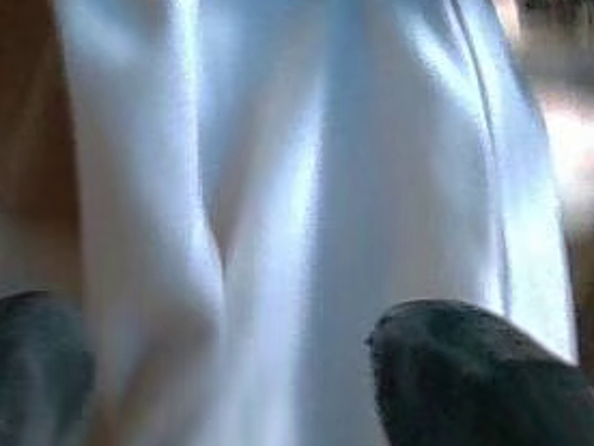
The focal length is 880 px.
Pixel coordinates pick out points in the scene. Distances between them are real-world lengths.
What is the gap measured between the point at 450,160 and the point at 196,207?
56 millimetres

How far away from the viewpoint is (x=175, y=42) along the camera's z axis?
12.1 cm

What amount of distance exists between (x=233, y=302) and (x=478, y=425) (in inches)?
1.96

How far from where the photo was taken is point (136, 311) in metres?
0.111

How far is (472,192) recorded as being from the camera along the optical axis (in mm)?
155

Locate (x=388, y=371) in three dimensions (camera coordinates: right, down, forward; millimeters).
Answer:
(10, 16, 98)

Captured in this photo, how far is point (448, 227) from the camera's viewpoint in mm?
150

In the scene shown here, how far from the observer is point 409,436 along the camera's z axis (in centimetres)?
9.4

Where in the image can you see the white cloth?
(304,225)

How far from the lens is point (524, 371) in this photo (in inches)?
3.16

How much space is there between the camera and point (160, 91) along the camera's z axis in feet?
0.387

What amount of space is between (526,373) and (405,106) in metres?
0.085

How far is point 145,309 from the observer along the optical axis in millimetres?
111

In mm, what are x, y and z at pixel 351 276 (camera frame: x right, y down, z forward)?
(8, 8, 138)

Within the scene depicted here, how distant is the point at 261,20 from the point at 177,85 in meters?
0.035
